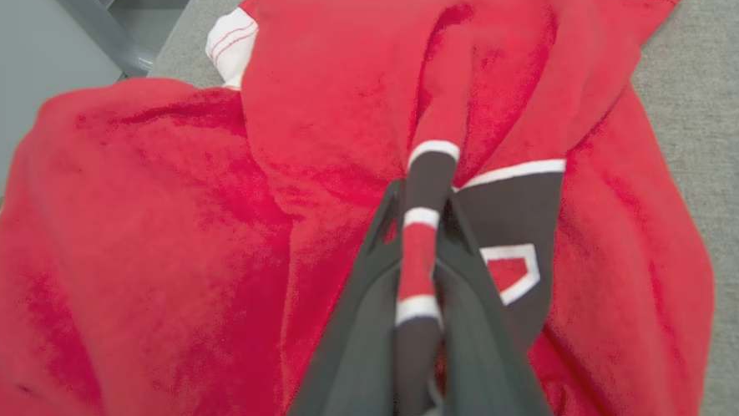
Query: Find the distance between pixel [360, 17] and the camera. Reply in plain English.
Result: Around 13.9 centimeters.
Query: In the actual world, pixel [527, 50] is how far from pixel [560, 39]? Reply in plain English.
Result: They're about 1.1 centimeters apart.
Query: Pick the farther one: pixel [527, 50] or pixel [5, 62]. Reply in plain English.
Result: My answer is pixel [5, 62].
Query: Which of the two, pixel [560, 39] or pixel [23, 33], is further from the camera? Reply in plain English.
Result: My answer is pixel [23, 33].
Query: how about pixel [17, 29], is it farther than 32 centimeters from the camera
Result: Yes
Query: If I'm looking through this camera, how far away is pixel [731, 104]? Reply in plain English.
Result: Around 14.4 centimeters.
